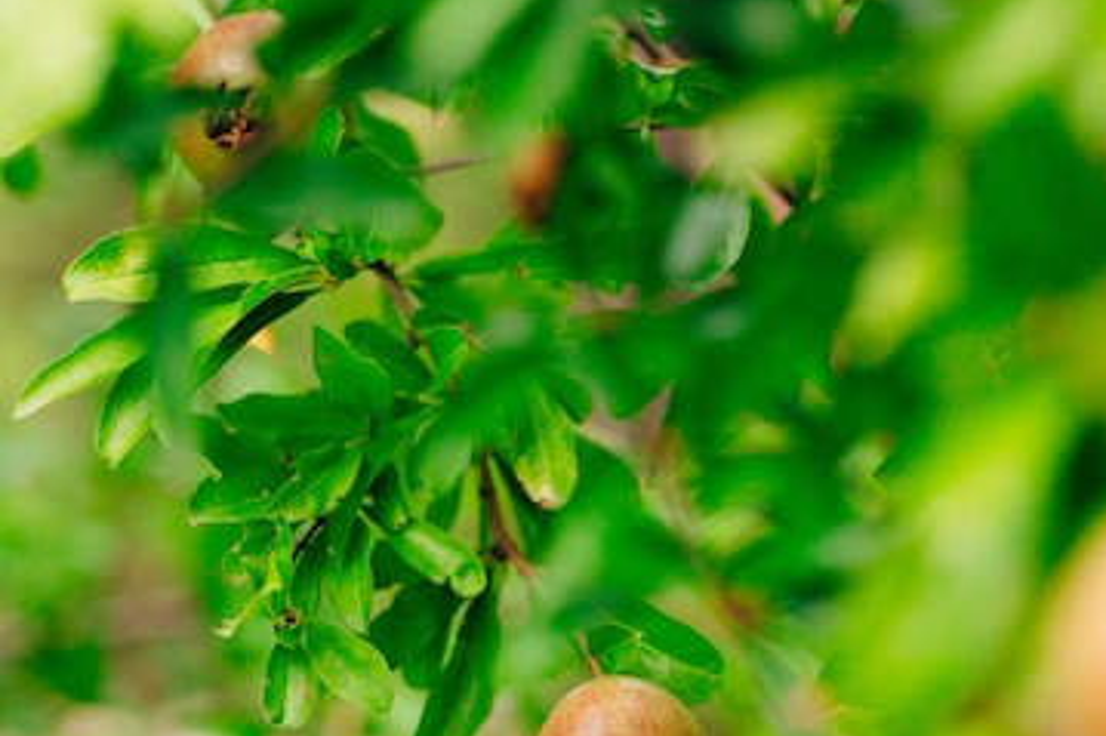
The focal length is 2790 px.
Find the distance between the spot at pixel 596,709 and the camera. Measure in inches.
About 26.1 inches

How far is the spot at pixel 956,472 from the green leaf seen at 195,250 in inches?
About 10.2 inches

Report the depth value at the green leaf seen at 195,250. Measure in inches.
About 25.5 inches

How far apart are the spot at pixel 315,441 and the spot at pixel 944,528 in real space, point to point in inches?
About 10.1 inches

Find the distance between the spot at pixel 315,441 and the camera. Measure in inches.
About 26.4 inches

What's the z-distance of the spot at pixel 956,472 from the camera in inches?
About 17.8 inches

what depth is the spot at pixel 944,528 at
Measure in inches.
About 17.7 inches

